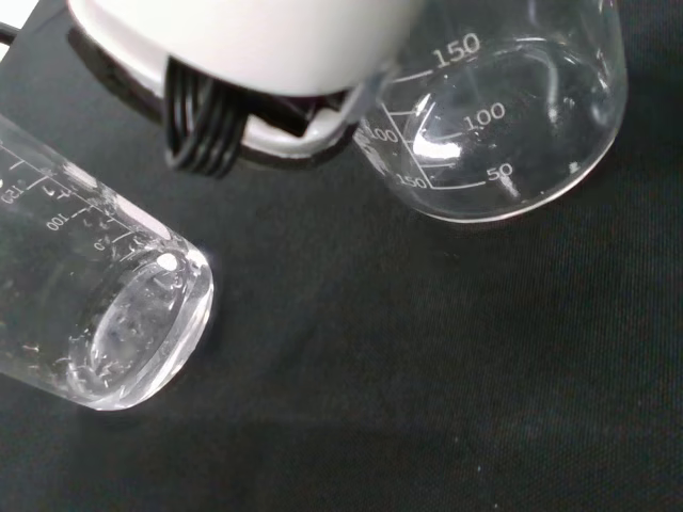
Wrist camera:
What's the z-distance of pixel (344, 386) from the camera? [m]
Around 0.166 m.

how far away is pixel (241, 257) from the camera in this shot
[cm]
I'd say 22.0 cm.

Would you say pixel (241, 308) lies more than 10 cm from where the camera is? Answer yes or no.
Yes.

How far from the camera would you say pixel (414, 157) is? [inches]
Depth: 5.8 in.

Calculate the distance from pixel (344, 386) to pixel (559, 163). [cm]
Best guess: 7.5 cm.

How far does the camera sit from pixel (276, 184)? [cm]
Its depth is about 23.2 cm.

